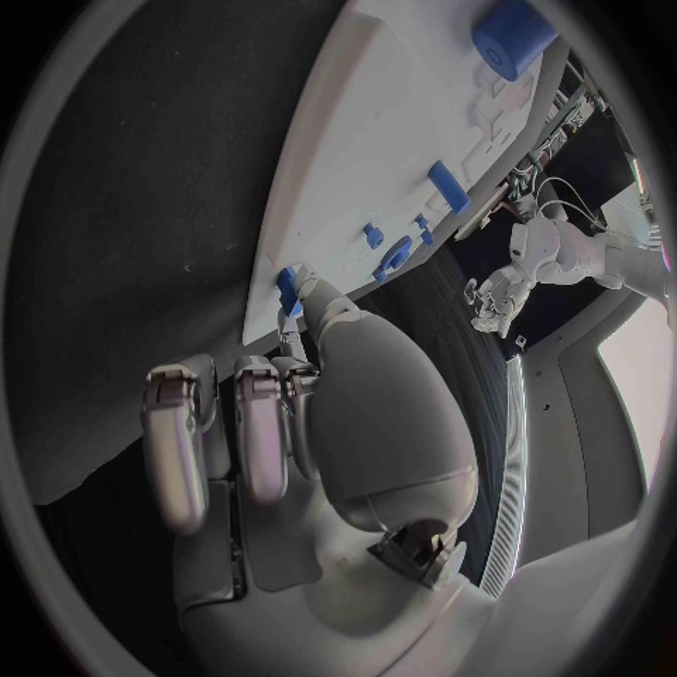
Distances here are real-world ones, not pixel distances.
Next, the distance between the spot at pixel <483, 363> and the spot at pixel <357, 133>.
206.6 cm.
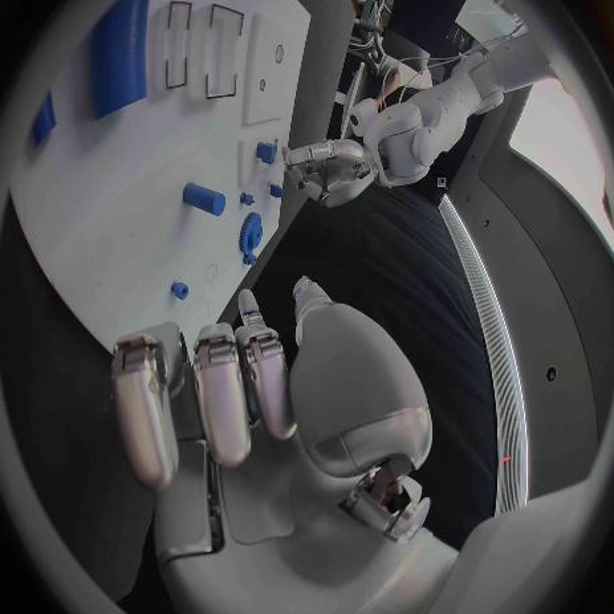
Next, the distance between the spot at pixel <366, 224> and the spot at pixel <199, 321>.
131.7 cm.
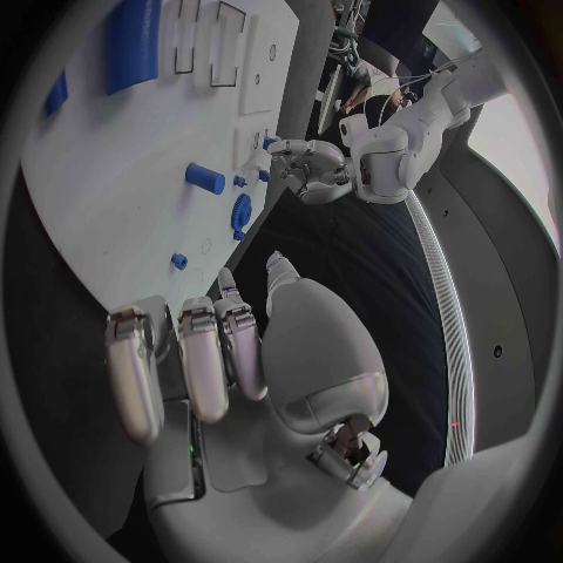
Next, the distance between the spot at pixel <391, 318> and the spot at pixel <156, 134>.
112.0 cm.
